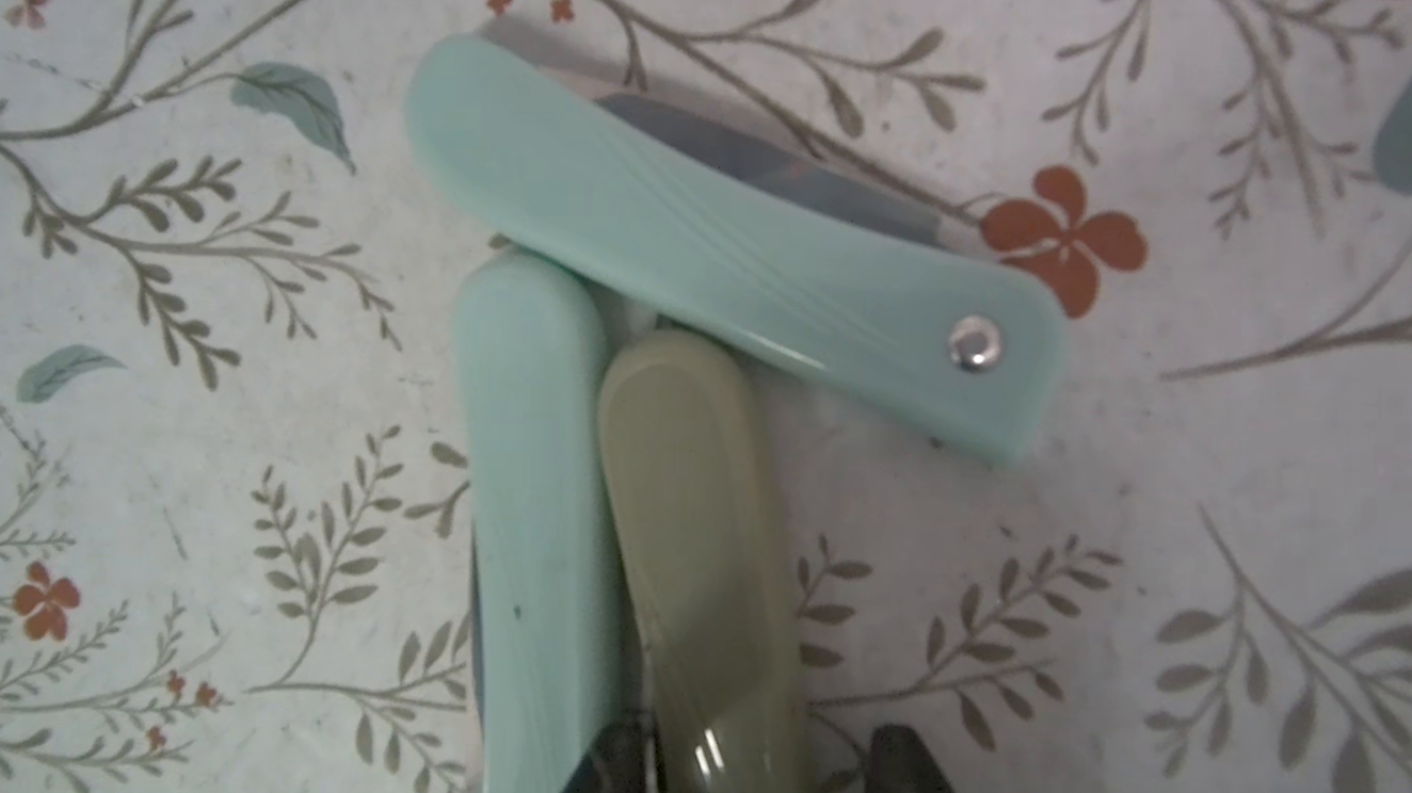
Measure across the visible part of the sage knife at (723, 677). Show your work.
True size ≈ 2.2 cm
Opposite edges: (644, 689), (802, 667)
Size in pixels = √((802 - 644)² + (689 - 667)²) = 160 px
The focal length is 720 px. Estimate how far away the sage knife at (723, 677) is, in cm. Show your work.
Depth = focal length × true size / size in pixels = 720 × 2.2 / 160 = 9.9 cm
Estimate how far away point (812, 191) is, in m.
0.10
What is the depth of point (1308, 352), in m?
0.09
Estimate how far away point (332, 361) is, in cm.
11.8
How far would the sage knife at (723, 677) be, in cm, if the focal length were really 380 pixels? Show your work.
Depth = focal length × true size / size in pixels = 380 × 2.2 / 160 = 5.2 cm
